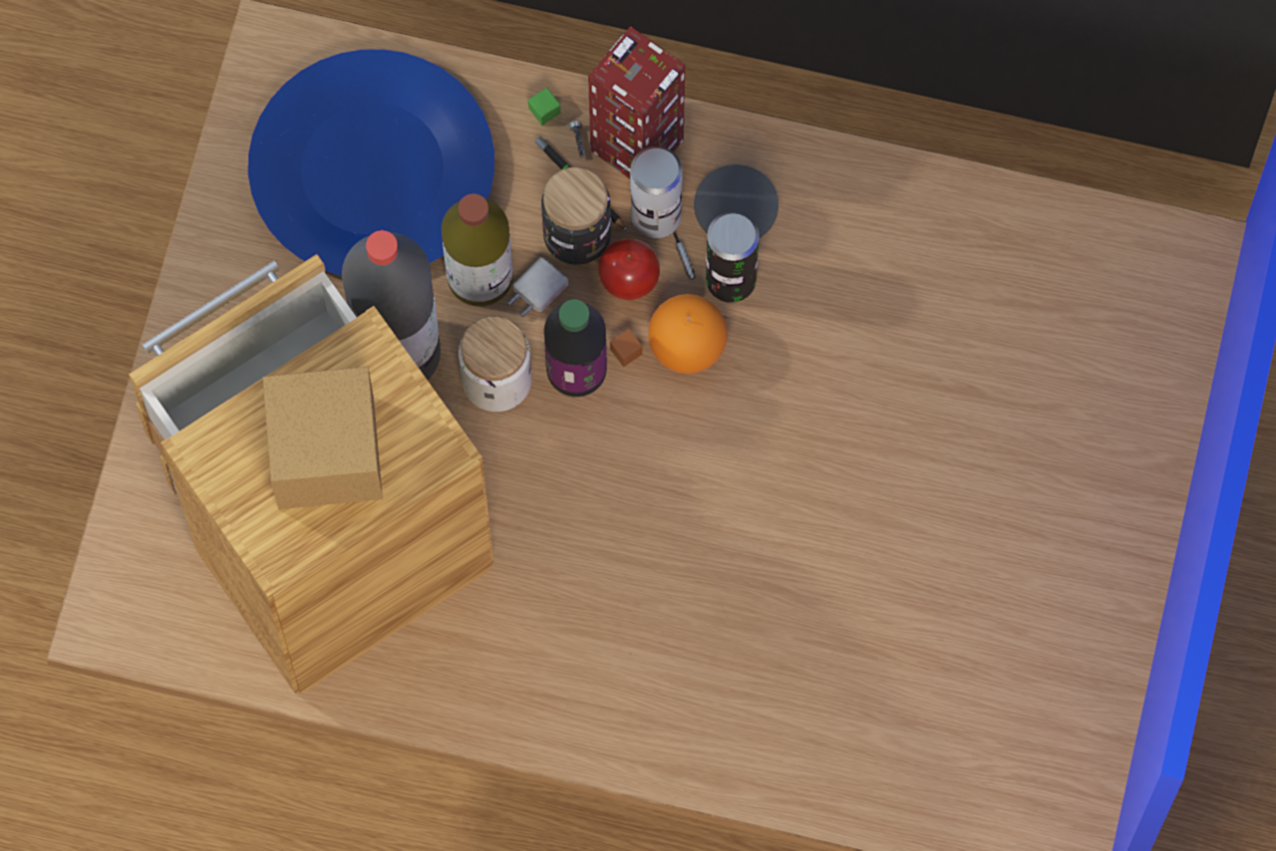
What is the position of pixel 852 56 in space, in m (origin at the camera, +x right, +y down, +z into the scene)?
(0.259, -0.445, 5.397)

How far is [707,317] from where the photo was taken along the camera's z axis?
181.24 inches

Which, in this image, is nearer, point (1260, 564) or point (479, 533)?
point (479, 533)

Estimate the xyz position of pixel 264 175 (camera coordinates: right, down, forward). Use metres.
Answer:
(-0.393, -0.263, 4.714)

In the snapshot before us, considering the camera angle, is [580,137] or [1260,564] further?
[1260,564]

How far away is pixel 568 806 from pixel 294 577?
1024 mm

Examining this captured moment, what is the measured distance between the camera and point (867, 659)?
4.561m

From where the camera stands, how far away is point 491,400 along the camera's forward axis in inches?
181.34

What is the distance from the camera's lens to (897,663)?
14.958 feet

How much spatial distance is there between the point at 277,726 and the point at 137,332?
1.706 feet

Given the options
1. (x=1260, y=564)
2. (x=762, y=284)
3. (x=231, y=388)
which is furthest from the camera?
(x=1260, y=564)

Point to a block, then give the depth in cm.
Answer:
[544,106], 472.9 cm

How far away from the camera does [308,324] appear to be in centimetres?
442.4

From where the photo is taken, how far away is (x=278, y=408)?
4186 mm

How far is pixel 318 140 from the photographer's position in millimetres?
4740

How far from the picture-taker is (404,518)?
4.265 meters

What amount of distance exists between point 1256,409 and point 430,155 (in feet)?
3.546

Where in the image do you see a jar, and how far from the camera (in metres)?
[576,215], 4.596 metres

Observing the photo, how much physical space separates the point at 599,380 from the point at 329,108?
424 mm
